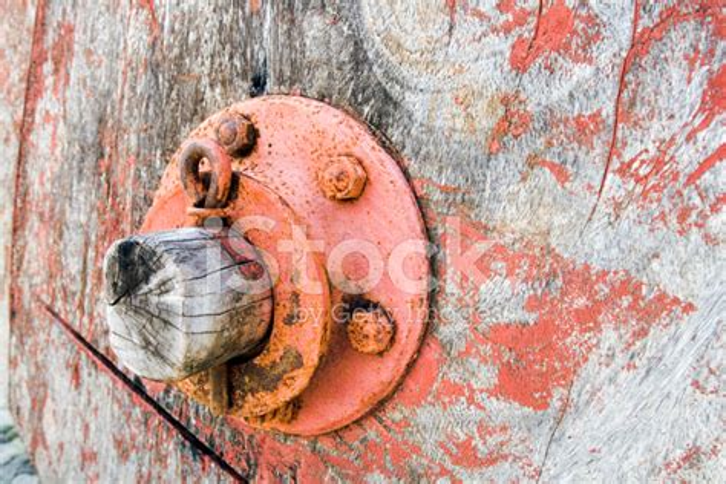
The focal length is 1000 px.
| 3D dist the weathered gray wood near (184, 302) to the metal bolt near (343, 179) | 4.6 inches |
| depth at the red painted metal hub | 22.7 inches |
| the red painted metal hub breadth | 7.7 inches |
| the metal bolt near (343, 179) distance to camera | 22.9 inches |
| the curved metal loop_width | 1.2 inches |
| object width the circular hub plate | 7.3 inches |
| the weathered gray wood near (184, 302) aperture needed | 3.1 inches |
